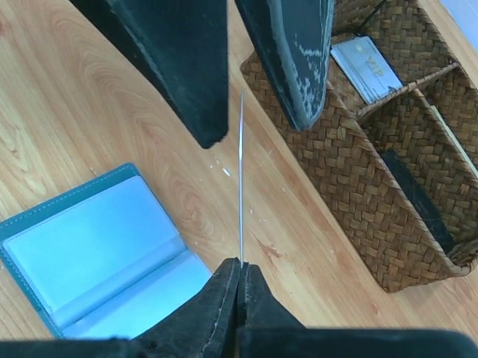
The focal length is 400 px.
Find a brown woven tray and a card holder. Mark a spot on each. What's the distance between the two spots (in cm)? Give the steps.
Brown woven tray: pixel (413, 255), depth ≈ 32.1 cm
Card holder: pixel (105, 268), depth ≈ 25.4 cm
Offset in the image plane ≈ 22.2 cm
Depth offset = 32.1 - 25.4 = 6.7 cm
Distance = √(offset in the image plane² + depth offset²) = √(22.2² + 6.7²) = 23.2 cm
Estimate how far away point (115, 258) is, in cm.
25.9
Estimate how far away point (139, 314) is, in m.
0.251
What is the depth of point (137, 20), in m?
0.097
